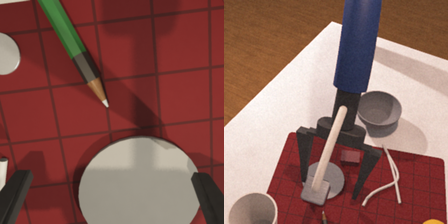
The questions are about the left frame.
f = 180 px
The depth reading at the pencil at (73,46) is 107 millimetres.
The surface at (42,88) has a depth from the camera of 122 millimetres.
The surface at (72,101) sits 124 millimetres from the camera.
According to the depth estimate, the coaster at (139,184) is 132 millimetres from the camera.
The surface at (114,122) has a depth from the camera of 127 millimetres.
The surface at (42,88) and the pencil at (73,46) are 36 millimetres apart.
